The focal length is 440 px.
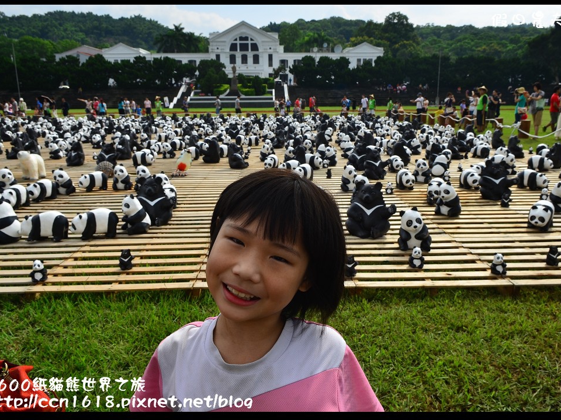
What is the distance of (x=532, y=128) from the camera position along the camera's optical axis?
60.4 feet

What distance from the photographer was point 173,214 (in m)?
6.87

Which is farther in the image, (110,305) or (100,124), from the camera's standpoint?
(100,124)

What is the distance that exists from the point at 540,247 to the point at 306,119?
59.0ft

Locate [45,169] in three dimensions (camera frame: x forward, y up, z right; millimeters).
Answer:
(10563, 991, -5736)

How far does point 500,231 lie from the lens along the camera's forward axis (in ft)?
19.5

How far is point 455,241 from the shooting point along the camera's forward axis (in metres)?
5.63

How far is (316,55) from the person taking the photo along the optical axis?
60.4 m

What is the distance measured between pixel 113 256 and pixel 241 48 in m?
61.2

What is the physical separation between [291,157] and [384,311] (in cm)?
705

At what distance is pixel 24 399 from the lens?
2.05 metres

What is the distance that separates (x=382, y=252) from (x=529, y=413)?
2.73 metres

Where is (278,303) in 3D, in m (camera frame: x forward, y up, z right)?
(1.62, -0.35, -0.01)

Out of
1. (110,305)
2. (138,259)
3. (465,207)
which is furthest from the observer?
(465,207)

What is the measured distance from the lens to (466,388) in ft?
9.79

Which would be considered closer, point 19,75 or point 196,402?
point 196,402

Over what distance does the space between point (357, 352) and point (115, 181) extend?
6.55m

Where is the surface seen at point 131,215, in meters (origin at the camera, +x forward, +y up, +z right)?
(5.94, -0.08, -2.04)

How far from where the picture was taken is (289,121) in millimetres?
20582

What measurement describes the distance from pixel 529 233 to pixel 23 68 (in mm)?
43073

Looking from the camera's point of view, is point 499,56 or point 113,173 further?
point 499,56

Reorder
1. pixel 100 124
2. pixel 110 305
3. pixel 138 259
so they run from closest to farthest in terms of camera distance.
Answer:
pixel 110 305, pixel 138 259, pixel 100 124

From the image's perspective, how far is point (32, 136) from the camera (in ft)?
48.6
